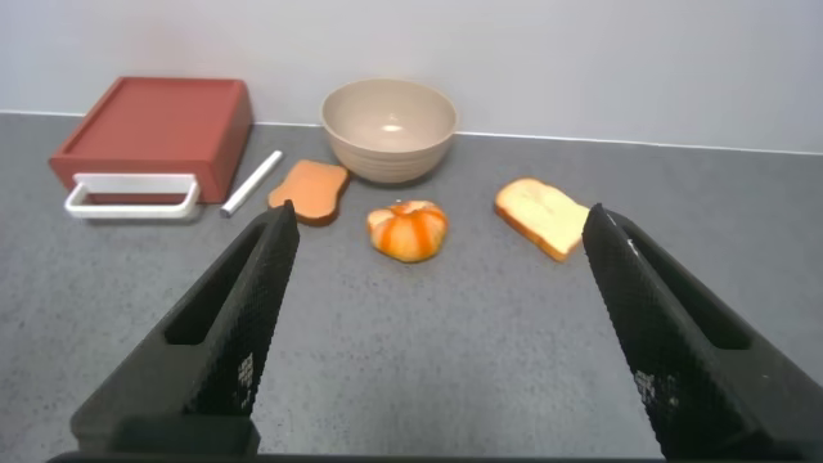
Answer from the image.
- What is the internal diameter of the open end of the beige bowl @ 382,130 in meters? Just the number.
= 0.19
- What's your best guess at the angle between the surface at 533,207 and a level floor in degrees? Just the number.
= 1
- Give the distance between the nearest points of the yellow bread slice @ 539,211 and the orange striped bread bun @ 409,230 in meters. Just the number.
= 0.09
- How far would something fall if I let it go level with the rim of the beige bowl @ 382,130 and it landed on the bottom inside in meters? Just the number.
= 0.08
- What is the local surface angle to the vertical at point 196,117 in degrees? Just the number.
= 89
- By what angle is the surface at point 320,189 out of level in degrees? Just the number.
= 1
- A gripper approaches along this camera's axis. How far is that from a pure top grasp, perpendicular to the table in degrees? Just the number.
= 44
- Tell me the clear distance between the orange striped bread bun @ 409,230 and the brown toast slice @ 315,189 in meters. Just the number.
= 0.04
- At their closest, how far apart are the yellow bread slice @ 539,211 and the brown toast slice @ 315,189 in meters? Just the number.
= 0.21
